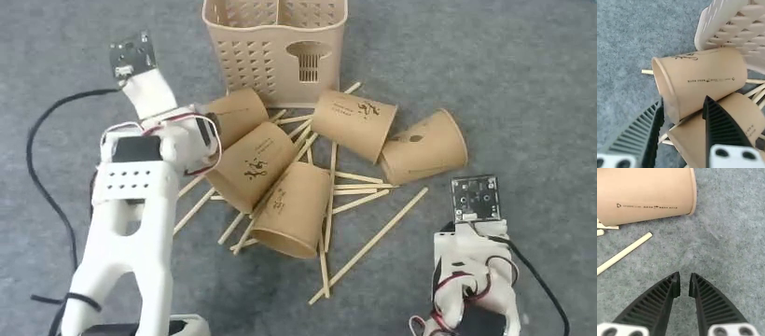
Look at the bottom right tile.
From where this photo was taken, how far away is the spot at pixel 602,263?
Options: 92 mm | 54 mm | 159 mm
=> 159 mm
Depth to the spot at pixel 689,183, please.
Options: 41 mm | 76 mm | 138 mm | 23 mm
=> 138 mm
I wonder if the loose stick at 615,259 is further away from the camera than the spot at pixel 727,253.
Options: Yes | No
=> No
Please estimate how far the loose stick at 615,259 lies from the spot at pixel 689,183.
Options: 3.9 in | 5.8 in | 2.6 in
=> 3.9 in
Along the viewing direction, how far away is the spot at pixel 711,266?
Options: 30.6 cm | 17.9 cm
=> 17.9 cm
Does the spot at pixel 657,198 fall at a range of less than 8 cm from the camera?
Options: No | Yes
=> No
